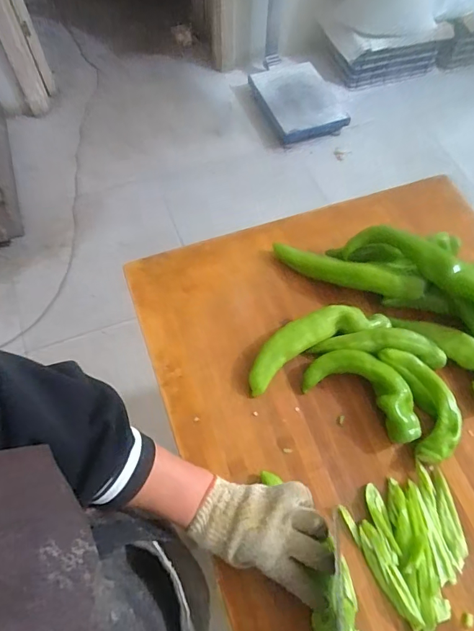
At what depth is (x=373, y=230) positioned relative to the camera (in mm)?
601

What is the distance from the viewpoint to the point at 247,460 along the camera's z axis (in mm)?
538

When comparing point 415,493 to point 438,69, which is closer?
point 415,493

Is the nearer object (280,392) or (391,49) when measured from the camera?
(280,392)

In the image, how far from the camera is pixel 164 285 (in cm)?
65.4

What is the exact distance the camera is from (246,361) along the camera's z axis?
0.600 meters

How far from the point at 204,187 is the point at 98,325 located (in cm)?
77.8

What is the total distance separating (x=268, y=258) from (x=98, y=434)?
0.386 meters

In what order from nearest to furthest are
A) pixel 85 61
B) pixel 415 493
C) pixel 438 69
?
pixel 415 493 → pixel 438 69 → pixel 85 61

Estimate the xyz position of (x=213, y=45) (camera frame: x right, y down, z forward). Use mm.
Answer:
(-125, -1417, 2377)

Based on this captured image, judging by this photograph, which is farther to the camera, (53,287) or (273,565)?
(53,287)

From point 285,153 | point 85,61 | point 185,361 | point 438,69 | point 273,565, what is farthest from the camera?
point 85,61

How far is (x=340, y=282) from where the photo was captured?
636 millimetres

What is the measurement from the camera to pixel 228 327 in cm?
63.4

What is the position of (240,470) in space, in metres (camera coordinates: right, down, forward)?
(0.004, 0.183, 0.533)

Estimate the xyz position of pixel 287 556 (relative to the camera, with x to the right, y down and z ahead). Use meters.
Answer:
(0.049, 0.233, 0.437)

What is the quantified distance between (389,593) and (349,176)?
1763 millimetres

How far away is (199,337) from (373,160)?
1.612 m

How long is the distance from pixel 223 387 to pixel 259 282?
0.168m

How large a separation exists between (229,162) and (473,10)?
4.120 ft

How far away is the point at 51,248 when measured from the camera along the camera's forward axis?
1.678 m

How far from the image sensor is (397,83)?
2137 mm

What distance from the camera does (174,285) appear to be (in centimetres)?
65.5
